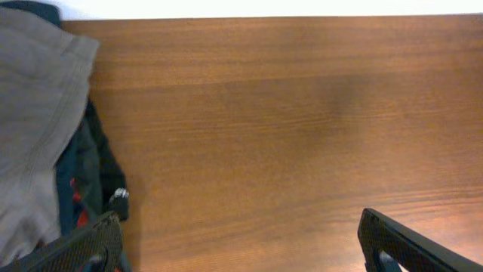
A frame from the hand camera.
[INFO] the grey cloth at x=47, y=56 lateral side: left
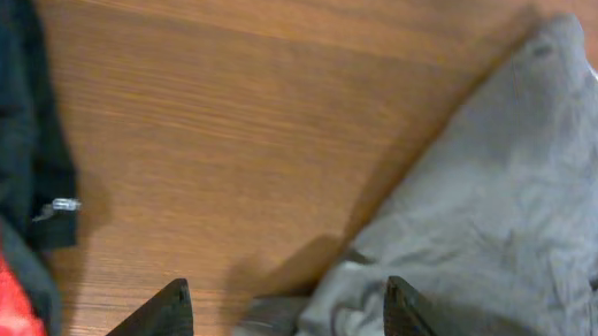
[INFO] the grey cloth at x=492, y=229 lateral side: right
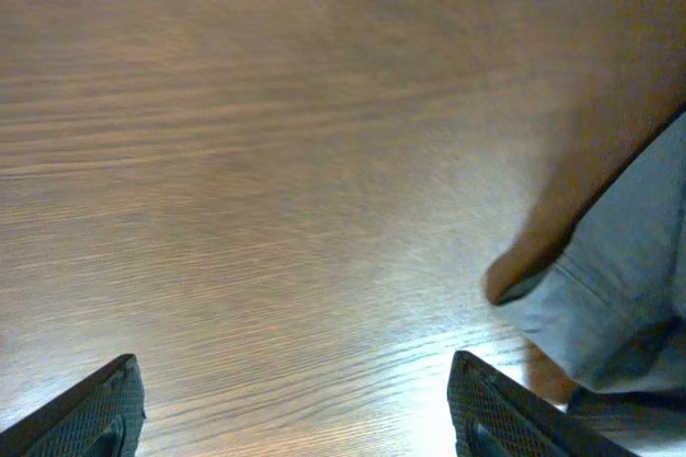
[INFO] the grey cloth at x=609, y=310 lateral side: right
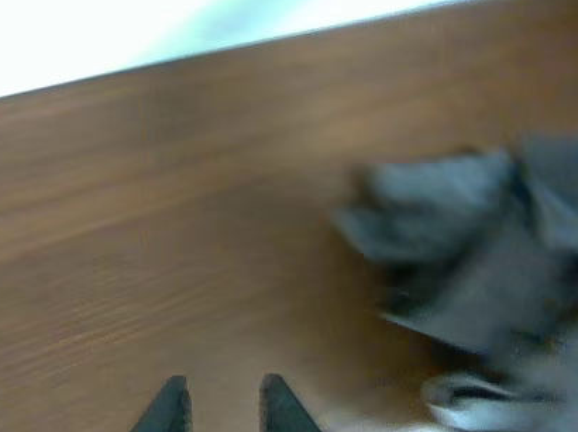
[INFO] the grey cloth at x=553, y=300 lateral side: right
